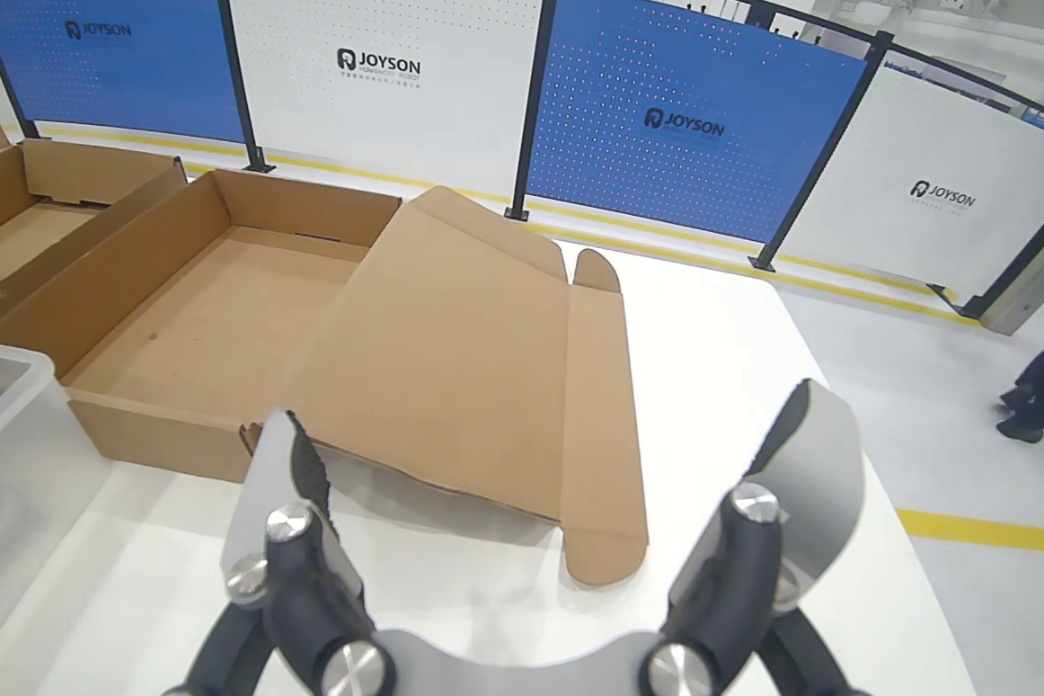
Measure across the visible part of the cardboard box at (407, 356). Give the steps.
Physical size ≈ 48.3 cm
Edge pixels: (67, 267), (634, 417)
Size in the image = √((634 − 67)² + (417 − 267)²) = 587 px
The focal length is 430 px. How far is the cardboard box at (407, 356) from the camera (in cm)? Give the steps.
Depth = focal length × physical size ÷ size in the image = 430 × 48.3 ÷ 587 = 35.4 cm
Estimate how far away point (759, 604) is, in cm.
6.7
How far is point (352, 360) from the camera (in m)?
0.30
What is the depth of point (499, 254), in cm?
47.6
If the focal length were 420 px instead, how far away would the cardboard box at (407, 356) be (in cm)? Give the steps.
Depth = focal length × physical size ÷ size in the image = 420 × 48.3 ÷ 587 = 34.6 cm
